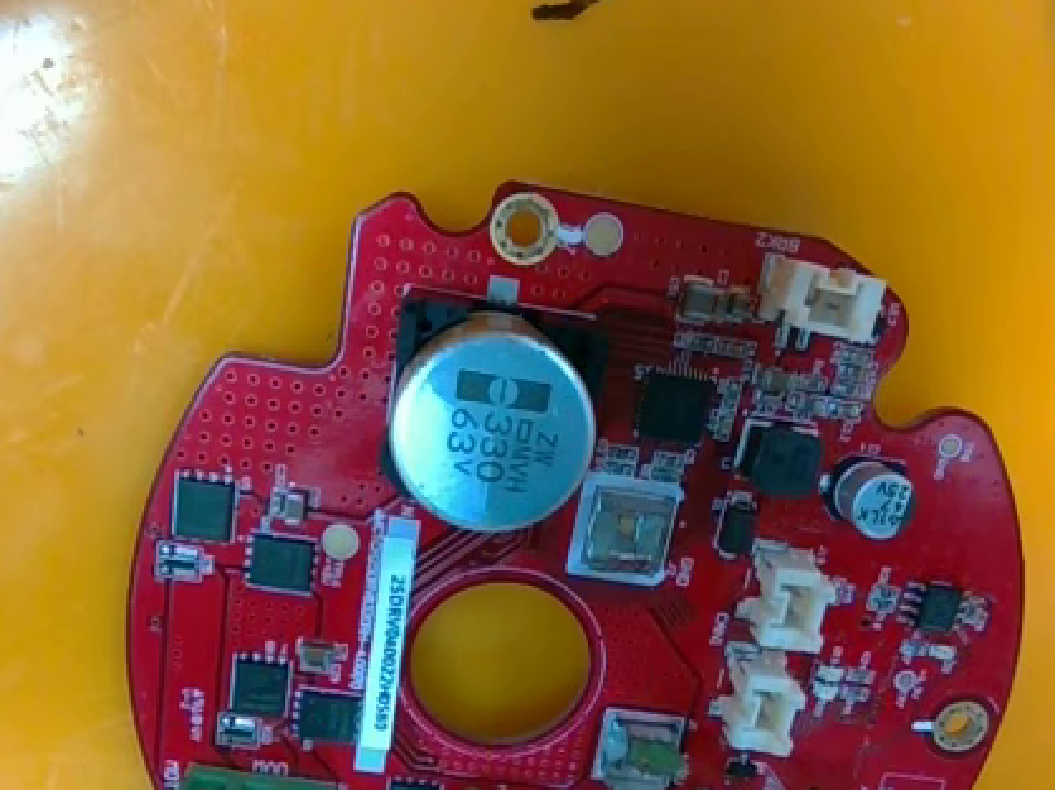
Question: Can you tell how far the white connector at 849,304 is from the camera?
Answer: ~0.086 m

Question: how long is the white connector at 849,304
Answer: ~0.010 m

Question: Estimate the distance between the camera and the red circuit board.
Answer: ~0.106 m

